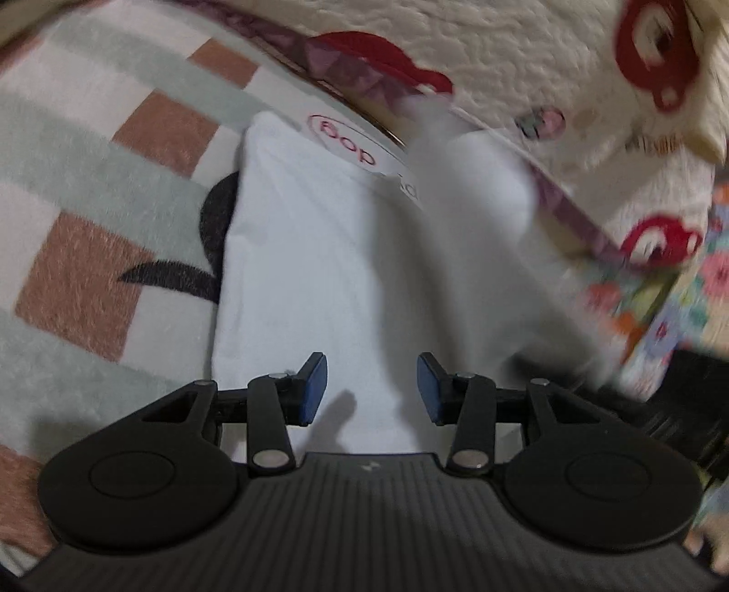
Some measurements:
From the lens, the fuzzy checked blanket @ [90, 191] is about 16 centimeters away.
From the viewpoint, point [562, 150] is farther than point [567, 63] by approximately 12 centimeters.
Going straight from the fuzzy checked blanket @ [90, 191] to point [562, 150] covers 58 centimeters.
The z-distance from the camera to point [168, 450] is 6 centimeters.
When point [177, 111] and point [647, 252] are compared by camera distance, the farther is point [647, 252].
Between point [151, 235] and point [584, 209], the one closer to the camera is point [151, 235].
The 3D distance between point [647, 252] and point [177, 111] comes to 84 centimeters.
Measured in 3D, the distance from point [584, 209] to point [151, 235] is 65 centimeters.
